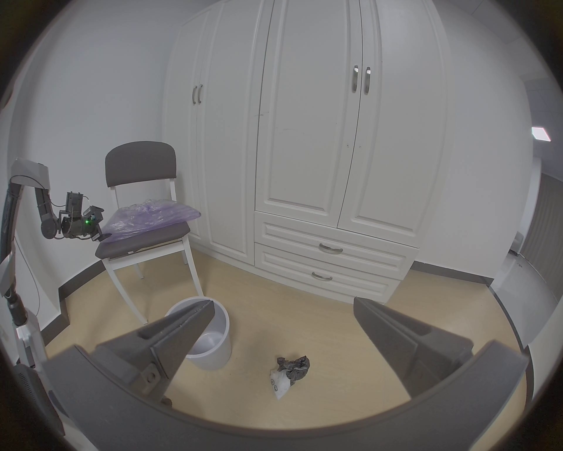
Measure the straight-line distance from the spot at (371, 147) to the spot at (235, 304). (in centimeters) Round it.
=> 95 centimeters
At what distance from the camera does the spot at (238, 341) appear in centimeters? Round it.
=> 55 centimeters
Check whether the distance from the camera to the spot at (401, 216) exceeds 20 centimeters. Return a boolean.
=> True
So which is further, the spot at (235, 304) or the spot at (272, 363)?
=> The spot at (235, 304)
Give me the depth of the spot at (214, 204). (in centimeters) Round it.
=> 84 centimeters
